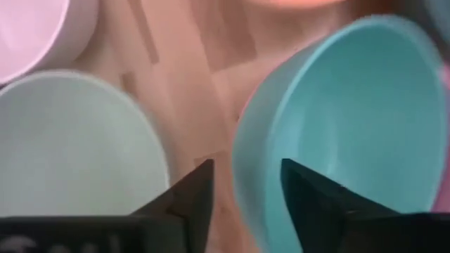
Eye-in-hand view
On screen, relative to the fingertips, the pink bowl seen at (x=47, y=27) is higher.
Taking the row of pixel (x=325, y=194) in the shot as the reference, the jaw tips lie above it.
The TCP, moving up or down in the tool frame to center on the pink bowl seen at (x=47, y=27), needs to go 70 mm up.
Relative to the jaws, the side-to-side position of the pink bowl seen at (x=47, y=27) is 175 mm to the left.
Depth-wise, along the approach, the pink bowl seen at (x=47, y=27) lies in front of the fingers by 133 mm.
